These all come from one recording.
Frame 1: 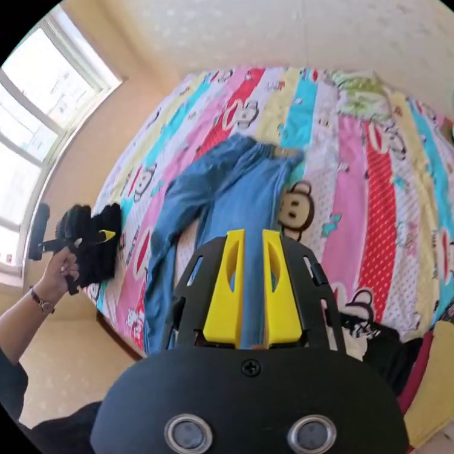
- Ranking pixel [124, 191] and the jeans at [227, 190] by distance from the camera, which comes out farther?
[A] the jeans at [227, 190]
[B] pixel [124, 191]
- B
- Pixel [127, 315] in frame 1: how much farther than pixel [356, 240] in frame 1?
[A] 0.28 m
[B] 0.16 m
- B
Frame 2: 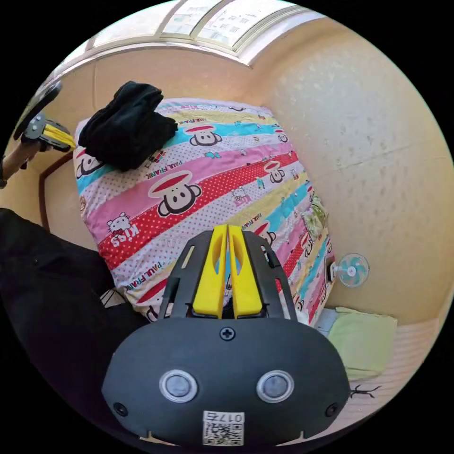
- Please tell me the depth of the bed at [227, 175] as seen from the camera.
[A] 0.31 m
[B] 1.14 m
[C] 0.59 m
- C
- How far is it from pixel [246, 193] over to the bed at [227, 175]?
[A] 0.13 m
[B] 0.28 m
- A
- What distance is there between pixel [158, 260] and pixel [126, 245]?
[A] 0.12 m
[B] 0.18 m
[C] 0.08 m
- A
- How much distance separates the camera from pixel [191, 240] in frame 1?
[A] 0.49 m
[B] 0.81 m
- A
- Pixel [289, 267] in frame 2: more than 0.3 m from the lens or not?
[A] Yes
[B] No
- A
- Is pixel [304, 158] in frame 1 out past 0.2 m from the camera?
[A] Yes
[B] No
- A
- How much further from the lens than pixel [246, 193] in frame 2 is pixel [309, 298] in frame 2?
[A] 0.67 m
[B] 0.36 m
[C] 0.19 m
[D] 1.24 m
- C
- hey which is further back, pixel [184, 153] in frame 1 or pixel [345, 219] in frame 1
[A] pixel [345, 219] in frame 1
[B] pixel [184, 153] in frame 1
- B
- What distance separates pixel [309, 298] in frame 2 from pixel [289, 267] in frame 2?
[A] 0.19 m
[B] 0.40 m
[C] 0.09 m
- B
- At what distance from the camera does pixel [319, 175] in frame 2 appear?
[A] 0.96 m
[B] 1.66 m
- A
